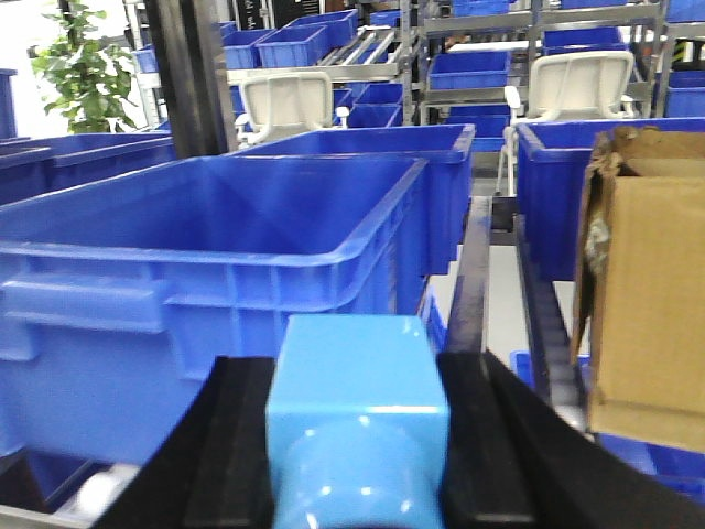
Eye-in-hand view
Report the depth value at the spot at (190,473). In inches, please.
3.1 inches.
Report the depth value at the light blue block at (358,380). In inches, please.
3.8 inches.
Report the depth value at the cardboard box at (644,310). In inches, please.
13.9 inches.
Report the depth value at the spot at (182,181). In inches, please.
27.0 inches.
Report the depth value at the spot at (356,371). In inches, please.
3.9 inches.
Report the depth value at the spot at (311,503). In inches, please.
3.1 inches.
